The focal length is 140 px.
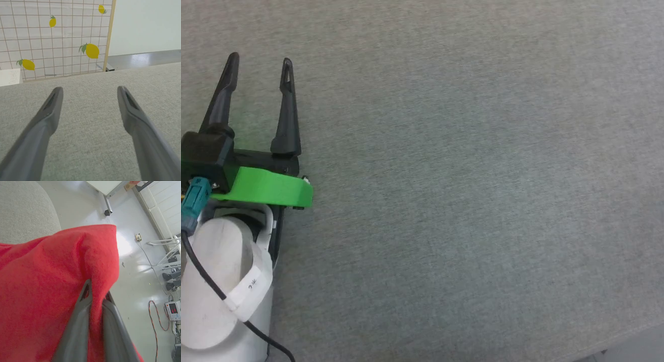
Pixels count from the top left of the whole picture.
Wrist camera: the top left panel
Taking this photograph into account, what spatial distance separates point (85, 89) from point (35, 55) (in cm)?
55.0

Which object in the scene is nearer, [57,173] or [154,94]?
[57,173]

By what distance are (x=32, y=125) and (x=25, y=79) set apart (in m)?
0.71

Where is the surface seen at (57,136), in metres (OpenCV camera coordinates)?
(-0.032, 0.045, 0.141)

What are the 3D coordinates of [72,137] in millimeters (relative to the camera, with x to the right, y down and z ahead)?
(-17, 46, 141)

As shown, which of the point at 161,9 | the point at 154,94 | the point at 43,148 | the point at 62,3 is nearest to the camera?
the point at 43,148

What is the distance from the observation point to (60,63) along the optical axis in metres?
0.74

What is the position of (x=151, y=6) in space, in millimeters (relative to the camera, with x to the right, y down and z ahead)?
(415, -572, 932)

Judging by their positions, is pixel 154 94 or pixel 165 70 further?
pixel 165 70

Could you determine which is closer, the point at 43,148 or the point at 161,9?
the point at 43,148

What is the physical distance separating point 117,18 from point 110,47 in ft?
0.64

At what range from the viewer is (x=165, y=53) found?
135.4cm

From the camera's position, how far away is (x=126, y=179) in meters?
0.11

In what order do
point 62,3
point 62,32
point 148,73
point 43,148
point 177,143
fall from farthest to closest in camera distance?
point 62,32
point 62,3
point 148,73
point 177,143
point 43,148

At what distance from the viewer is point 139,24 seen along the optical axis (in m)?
0.98

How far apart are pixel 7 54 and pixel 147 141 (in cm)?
70.9

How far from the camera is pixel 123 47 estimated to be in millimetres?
1045

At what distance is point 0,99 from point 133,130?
178mm

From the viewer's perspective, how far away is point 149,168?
6.3cm

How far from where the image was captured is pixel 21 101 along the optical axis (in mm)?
183

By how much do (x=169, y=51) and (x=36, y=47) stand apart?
1.29 meters

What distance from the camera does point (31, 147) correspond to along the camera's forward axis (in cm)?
6.5

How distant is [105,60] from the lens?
83.6 centimetres
